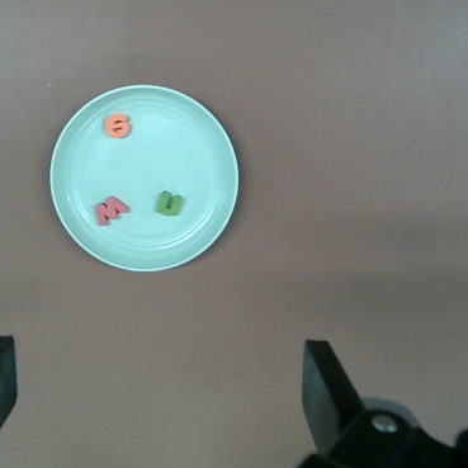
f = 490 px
**Question:** width of the blue plate at pixel (176, 151), in centimeters? No need to be exact. Return JSON.
**Answer:** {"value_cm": 20}

**Question:** distance camera the blue plate at pixel (176, 151)
(in centimeters) No need to be exact. Return JSON.
**Answer:** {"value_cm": 53}

